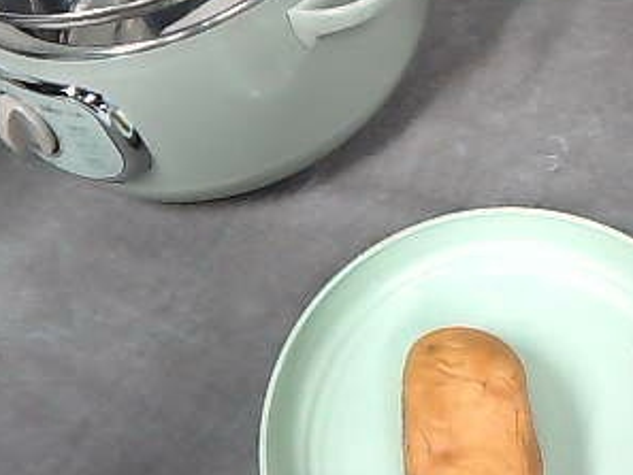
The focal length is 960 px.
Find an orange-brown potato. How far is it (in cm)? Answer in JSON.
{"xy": [472, 450], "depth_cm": 35.5}
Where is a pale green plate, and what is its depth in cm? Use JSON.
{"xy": [557, 284], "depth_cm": 43.6}
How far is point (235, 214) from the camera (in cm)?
52.4
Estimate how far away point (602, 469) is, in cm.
38.3
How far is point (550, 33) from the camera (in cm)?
54.5
